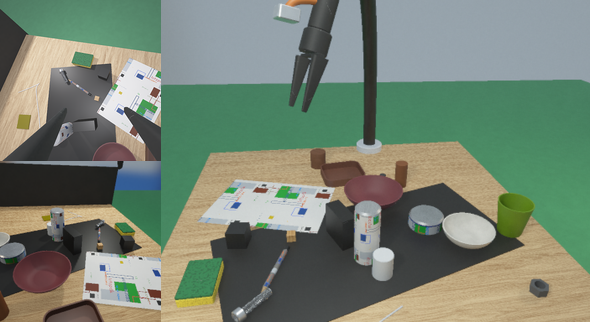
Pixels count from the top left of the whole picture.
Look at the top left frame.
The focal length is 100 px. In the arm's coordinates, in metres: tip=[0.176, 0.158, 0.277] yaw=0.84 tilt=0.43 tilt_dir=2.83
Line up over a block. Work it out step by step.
Block: at (96, 98)
Spot straight below the gripper: (103, 107)
Error right in the picture ≈ -0.025 m
Error up in the picture ≈ 0.039 m
Picture right, in the arm's axes = (cos(yaw), sin(yaw)) = (cos(0.84), sin(0.84)) = (0.667, 0.745)
Picture up, in the arm's axes = (-sin(yaw), cos(yaw)) = (-0.745, 0.667)
Move = error right × picture right + error up × picture up = -0.025 × (0.667, 0.745) + 0.039 × (-0.745, 0.667) = (-0.046, 0.007) m
New position = tip + move = (0.176, 0.158) + (-0.046, 0.007) = (0.130, 0.165) m
Distance to move = √((-0.046)² + 0.007²) = 0.047 m
Lined up before moving (within 0.02 m)? 0.047 ≥ 0.02, so no
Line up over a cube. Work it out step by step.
Cube: at (104, 73)
Spot straight below the gripper: (103, 107)
Error right in the picture ≈ 0.012 m
Error up in the picture ≈ 0.142 m
Picture right, in the arm's axes = (cos(yaw), sin(yaw)) = (cos(0.84), sin(0.84)) = (0.667, 0.745)
Picture up, in the arm's axes = (-sin(yaw), cos(yaw)) = (-0.745, 0.667)
Move = error right × picture right + error up × picture up = 0.012 × (0.667, 0.745) + 0.142 × (-0.745, 0.667) = (-0.098, 0.104) m
New position = tip + move = (0.176, 0.158) + (-0.098, 0.104) = (0.078, 0.262) m
Distance to move = √((-0.098)² + 0.104²) = 0.143 m
Lined up before moving (within 0.02 m)? 0.143 ≥ 0.02, so no
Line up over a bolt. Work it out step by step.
Bolt: at (63, 75)
Spot straight below the gripper: (103, 107)
Error right in the picture ≈ -0.188 m
Error up in the picture ≈ 0.155 m
Picture right, in the arm's axes = (cos(yaw), sin(yaw)) = (cos(0.84), sin(0.84)) = (0.667, 0.745)
Picture up, in the arm's axes = (-sin(yaw), cos(yaw)) = (-0.745, 0.667)
Move = error right × picture right + error up × picture up = -0.188 × (0.667, 0.745) + 0.155 × (-0.745, 0.667) = (-0.241, -0.037) m
New position = tip + move = (0.176, 0.158) + (-0.241, -0.037) = (-0.065, 0.121) m
Distance to move = √((-0.241)² + (-0.037)²) = 0.244 m
Lined up before moving (within 0.02 m)? 0.244 ≥ 0.02, so no
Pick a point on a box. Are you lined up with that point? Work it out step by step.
Box: at (85, 125)
Spot straight below the gripper: (103, 107)
Error right in the picture ≈ -0.066 m
Error up in the picture ≈ -0.060 m
Picture right, in the arm's axes = (cos(yaw), sin(yaw)) = (cos(0.84), sin(0.84)) = (0.667, 0.745)
Picture up, in the arm's axes = (-sin(yaw), cos(yaw)) = (-0.745, 0.667)
Move = error right × picture right + error up × picture up = -0.066 × (0.667, 0.745) + (-0.060) × (-0.745, 0.667) = (0.001, -0.089) m
New position = tip + move = (0.176, 0.158) + (0.001, -0.089) = (0.177, 0.069) m
Distance to move = √(0.001² + (-0.089)²) = 0.089 m
Lined up (within 0.02 m)? 0.089 ≥ 0.02, so no
